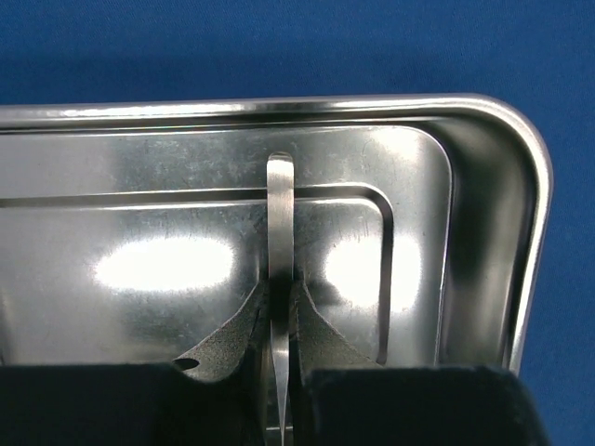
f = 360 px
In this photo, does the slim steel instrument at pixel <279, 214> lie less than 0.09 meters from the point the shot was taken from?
Nope
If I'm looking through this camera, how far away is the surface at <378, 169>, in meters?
0.138 meters
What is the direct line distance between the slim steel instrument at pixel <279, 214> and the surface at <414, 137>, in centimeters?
5.8 centimeters
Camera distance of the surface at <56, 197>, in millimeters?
136 millimeters
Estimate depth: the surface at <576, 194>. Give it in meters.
0.146 meters
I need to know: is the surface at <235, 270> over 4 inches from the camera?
Yep
